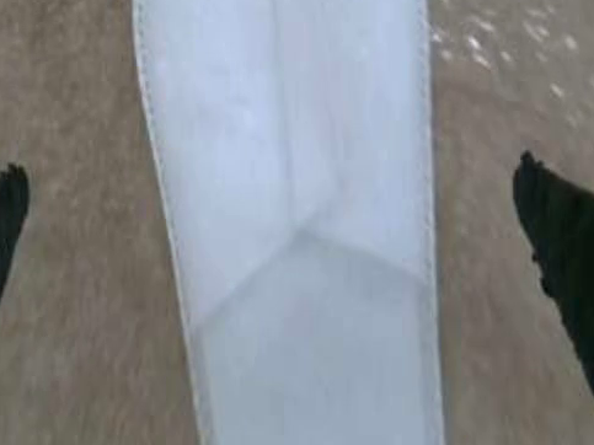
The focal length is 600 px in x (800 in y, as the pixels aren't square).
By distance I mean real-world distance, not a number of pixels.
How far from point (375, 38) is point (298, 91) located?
31 millimetres

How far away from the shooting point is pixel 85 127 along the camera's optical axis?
0.772 ft

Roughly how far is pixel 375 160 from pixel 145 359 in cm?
10.5

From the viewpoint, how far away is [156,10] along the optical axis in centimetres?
22.9

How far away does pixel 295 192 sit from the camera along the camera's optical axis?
0.726ft

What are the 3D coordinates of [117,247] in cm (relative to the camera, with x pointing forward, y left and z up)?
(23.4, 7.2, -0.8)

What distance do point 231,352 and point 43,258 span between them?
0.274 ft

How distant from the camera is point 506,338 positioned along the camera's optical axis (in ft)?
0.748

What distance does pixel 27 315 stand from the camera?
23.5 centimetres

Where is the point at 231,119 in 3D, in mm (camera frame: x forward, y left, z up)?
(224, 25, 29)

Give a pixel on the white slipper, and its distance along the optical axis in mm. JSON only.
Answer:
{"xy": [294, 153], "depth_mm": 221}

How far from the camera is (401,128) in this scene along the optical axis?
0.727ft

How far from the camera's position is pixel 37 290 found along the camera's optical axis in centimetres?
23.5

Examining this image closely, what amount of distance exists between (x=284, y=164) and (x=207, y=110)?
0.111 ft

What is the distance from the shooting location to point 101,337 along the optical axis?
233 millimetres
